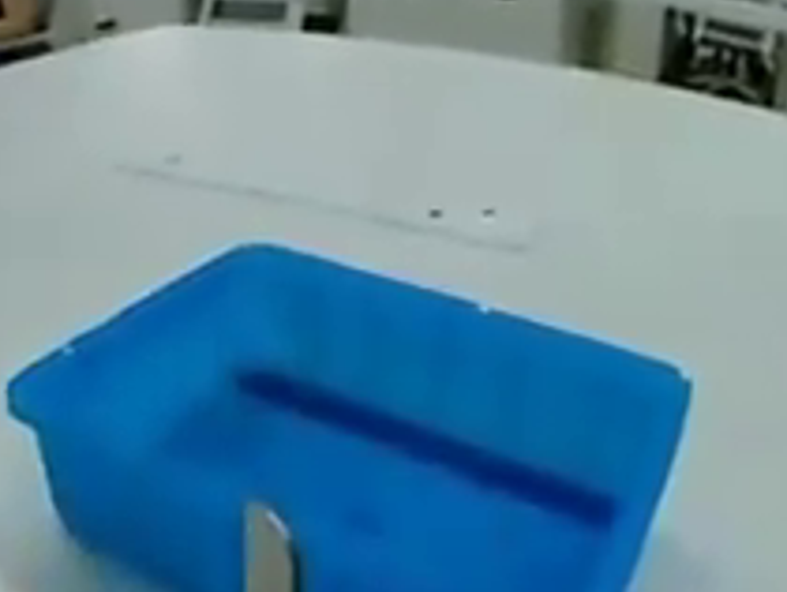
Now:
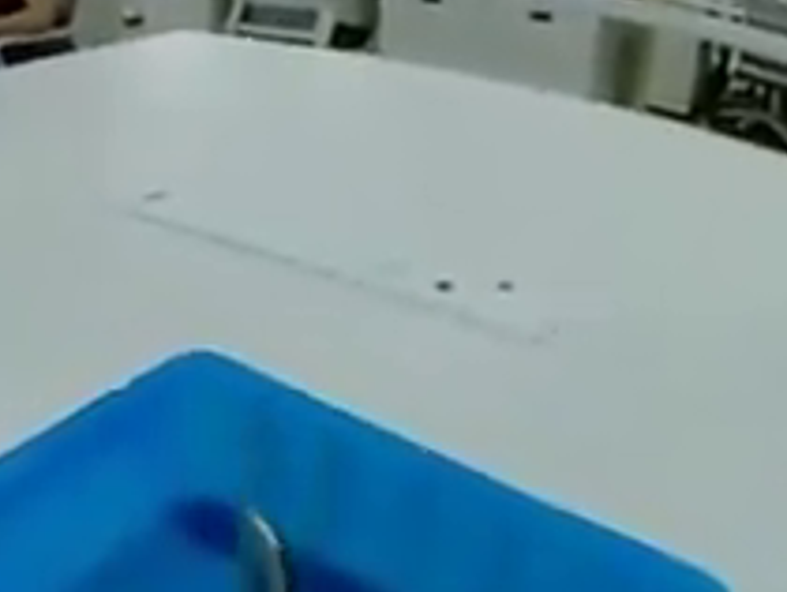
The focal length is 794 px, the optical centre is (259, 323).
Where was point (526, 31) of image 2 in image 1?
[492, 9]
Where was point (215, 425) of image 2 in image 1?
[268, 303]
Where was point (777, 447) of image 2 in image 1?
[733, 321]
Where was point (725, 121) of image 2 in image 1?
[693, 86]
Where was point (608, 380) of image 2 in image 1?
[583, 276]
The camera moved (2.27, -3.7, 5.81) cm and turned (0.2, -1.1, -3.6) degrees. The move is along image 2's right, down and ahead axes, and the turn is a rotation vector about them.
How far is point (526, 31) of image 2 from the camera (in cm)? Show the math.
Match in image 1: (492, 9)
Lens distortion: too large to triangulate
Depth by eye: about 222.2 cm
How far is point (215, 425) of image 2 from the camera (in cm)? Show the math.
Match in image 1: (268, 303)
Lens distortion: small
Without the rotation = (268, 303) rotated by (-0.2, 1.1, 3.6) degrees = (284, 307)
Parallax in y = 307 - 425 = -118 px
Pixels from centre = 307 - 323 = -16 px
Depth = (focal length * move down - pixels from centre * move ahead) / parallax = (794 * (-3.7) - (-16) * 5.81) / (-118) = (-2937.8 - (-92.96)) / (-118) = -2844.84 / (-118) = 24.1 cm
